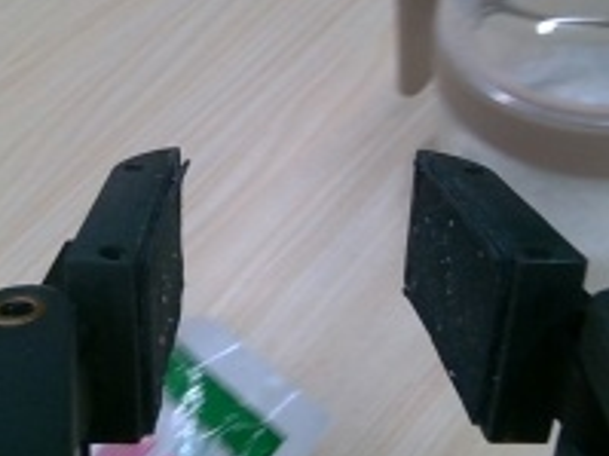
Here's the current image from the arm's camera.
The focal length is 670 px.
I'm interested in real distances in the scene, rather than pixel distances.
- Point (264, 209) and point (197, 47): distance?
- 0.115 m
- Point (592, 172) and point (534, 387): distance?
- 0.083 m
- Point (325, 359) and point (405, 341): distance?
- 0.027 m
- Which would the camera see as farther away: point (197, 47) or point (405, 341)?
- Point (197, 47)
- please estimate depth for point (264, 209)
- 0.265 m
